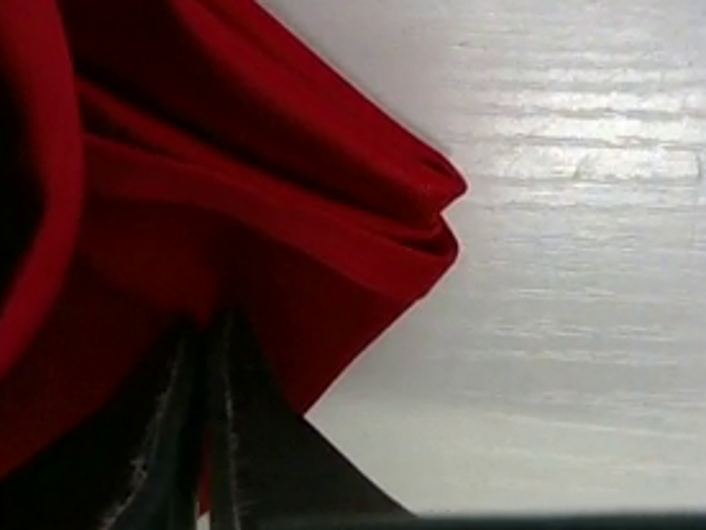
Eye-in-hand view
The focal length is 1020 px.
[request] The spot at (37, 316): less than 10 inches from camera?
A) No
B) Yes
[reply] B)
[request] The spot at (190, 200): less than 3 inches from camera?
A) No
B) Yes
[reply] A)
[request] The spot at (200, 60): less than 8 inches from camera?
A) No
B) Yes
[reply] B)
